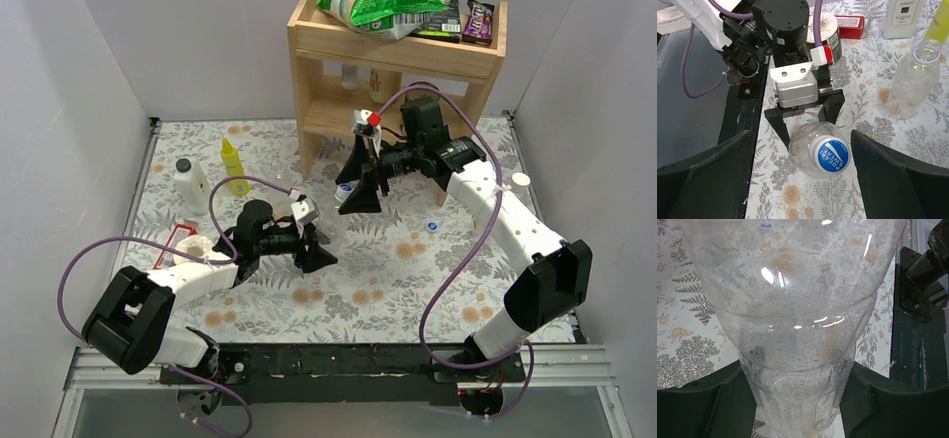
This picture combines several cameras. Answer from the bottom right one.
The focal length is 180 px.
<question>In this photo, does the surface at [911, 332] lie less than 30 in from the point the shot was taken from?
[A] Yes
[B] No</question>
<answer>A</answer>
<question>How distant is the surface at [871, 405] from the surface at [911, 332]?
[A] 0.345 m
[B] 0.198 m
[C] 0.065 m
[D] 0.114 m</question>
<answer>A</answer>
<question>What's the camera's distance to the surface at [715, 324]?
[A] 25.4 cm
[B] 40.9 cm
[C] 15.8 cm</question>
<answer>A</answer>
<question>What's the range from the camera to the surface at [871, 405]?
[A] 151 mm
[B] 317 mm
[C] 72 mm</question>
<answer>C</answer>
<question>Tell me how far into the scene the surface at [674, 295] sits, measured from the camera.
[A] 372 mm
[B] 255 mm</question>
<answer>B</answer>
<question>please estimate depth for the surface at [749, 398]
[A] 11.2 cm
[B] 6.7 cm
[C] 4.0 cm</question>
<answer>A</answer>
